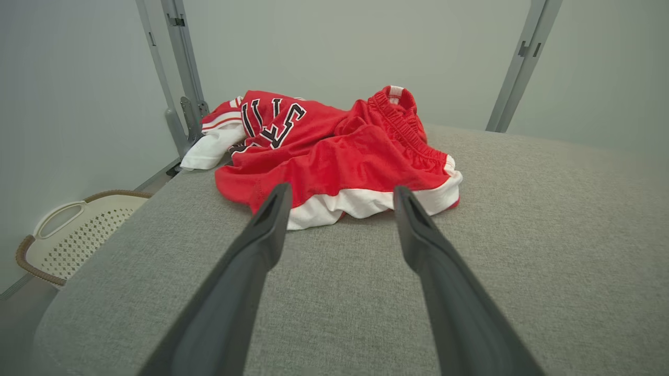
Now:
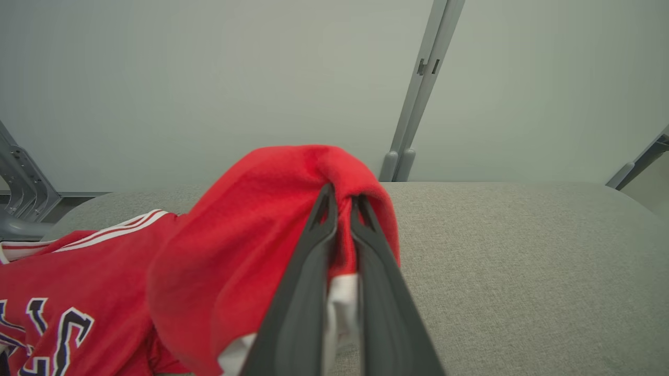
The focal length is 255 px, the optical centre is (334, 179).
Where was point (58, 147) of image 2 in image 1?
hidden
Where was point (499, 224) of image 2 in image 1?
[595, 156]
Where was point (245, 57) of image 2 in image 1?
[371, 37]
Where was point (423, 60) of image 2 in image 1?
[525, 43]
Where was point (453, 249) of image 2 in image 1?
[548, 158]
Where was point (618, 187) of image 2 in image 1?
out of view
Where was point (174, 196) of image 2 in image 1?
hidden
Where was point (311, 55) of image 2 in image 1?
[424, 36]
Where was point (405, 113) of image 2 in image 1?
[503, 93]
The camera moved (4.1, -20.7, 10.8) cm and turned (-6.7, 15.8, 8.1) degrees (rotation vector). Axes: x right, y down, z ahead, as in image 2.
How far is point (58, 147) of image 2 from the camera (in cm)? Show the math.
In image 1: hidden, so can't triangulate
Depth: about 59.6 cm
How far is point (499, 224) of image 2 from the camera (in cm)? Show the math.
In image 1: (595, 156)
Lens distortion: too large to triangulate
Depth: about 37.6 cm
